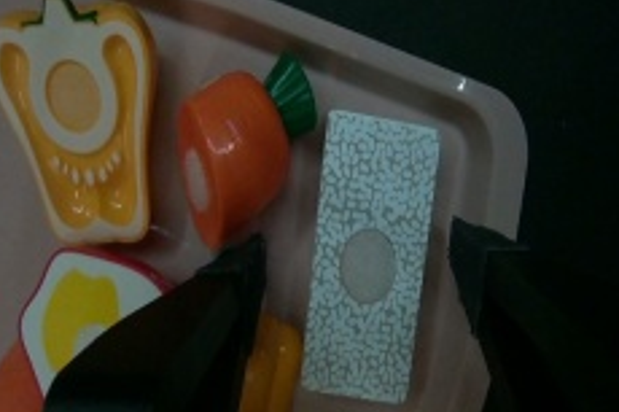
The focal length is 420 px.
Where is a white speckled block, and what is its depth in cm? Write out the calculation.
Position in the image: (370, 254)
Endpoints: (315, 250), (421, 264)
Size in pixels = √((421 - 315)² + (264 - 250)²) = 107 px
Real size ≈ 3.7 cm
Distance from the camera = focal length · real size / size in pixels = 420 · 3.7 / 107 = 14.5 cm
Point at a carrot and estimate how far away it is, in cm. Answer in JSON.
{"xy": [232, 146], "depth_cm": 13.0}
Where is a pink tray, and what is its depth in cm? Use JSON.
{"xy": [504, 125], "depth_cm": 15.2}
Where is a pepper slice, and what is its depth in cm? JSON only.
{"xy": [79, 103], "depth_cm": 13.6}
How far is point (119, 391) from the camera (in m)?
0.072
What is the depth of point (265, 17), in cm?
15.0
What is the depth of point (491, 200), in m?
0.153
